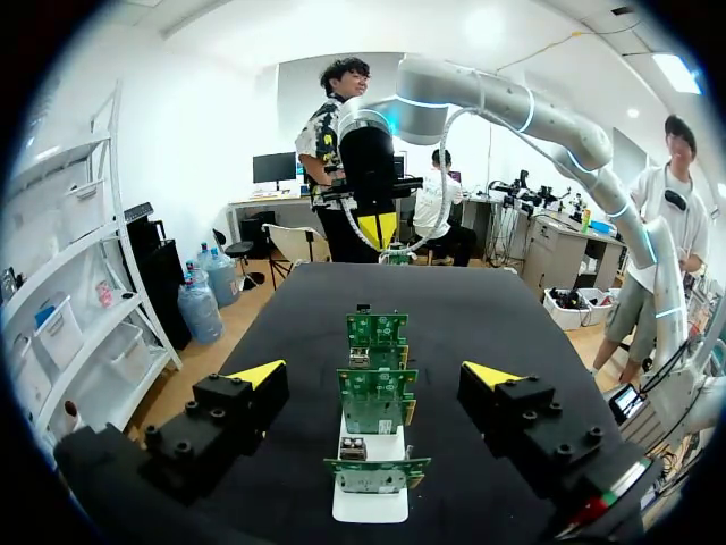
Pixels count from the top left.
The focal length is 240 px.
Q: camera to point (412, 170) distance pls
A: approx. 257.2 cm
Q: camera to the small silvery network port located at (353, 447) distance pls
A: approx. 11.8 cm
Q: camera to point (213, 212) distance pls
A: approx. 200.2 cm
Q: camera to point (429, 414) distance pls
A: approx. 28.2 cm
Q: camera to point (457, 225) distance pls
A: approx. 209.3 cm
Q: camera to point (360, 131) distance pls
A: approx. 24.4 cm
